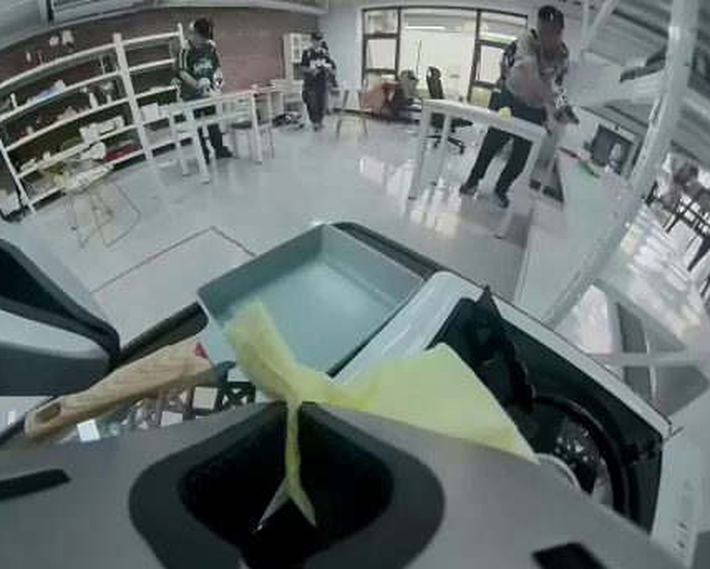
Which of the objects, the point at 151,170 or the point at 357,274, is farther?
the point at 151,170

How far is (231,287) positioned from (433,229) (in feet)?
5.44

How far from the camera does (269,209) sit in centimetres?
172.9

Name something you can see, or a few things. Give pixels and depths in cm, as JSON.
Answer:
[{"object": "wooden handle", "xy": [111, 385], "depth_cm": 12.2}]

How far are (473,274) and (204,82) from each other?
3.00m

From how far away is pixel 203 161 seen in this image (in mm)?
1921

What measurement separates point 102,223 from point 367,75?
512.4 centimetres

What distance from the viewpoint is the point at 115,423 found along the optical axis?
5.87 inches

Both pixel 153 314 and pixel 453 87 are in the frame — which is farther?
pixel 453 87

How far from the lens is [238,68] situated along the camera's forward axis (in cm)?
321.9

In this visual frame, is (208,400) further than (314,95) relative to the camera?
No

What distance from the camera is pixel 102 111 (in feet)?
6.19

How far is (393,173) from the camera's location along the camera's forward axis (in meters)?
2.42

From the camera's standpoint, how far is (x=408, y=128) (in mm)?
3957

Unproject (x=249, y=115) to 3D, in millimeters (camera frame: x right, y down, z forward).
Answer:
(-1035, -1816, 2161)

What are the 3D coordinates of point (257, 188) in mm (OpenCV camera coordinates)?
(-831, -862, 1992)

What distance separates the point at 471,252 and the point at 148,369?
1701mm

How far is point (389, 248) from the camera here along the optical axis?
0.38 meters
